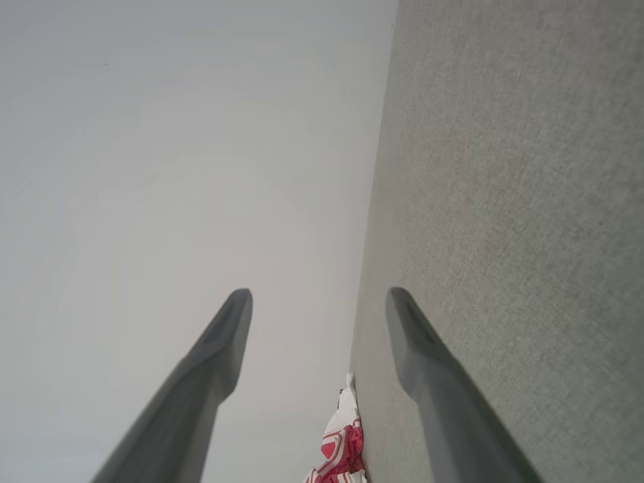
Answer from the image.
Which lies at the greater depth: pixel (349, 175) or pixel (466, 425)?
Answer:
pixel (349, 175)
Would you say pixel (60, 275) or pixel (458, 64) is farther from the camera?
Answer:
pixel (60, 275)
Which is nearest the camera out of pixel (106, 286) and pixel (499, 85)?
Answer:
pixel (499, 85)
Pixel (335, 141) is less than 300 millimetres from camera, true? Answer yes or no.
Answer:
No.
